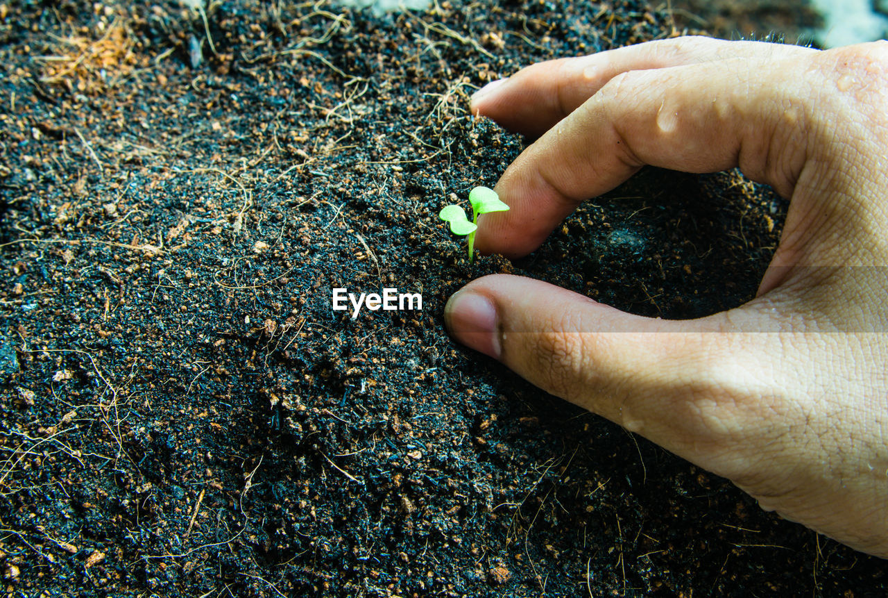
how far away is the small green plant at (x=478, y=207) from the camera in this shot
~0.161 meters
